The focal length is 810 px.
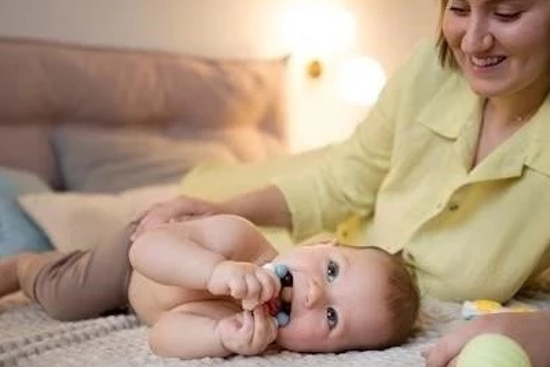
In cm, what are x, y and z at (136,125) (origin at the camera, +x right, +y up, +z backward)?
(-42, 18, -249)

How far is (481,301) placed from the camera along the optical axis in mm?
1160

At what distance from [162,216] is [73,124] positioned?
1.17 metres

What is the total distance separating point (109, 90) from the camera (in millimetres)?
2375

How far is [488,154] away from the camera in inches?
49.0

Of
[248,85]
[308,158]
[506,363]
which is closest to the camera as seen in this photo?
[506,363]

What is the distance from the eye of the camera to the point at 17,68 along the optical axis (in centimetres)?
221

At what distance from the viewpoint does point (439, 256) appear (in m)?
1.26

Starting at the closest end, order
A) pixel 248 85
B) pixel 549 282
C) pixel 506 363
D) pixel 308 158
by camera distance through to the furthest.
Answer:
pixel 506 363
pixel 549 282
pixel 308 158
pixel 248 85

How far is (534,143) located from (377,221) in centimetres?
33

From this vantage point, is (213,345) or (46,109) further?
(46,109)

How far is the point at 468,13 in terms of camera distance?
115 centimetres

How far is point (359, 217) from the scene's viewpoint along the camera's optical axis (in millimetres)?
1526

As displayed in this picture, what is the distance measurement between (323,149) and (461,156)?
3.15ft

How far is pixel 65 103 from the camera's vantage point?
7.57 ft

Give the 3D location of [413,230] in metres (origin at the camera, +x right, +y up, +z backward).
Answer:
(0.22, -0.07, -1.29)

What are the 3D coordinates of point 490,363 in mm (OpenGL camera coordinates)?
(219, -183, -818)

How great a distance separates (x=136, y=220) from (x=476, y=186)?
542 millimetres

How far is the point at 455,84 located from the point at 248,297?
0.60 m

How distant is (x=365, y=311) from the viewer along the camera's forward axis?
1.04m

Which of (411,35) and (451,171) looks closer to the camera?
(451,171)

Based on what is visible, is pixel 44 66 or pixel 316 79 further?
pixel 316 79

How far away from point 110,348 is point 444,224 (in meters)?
0.54
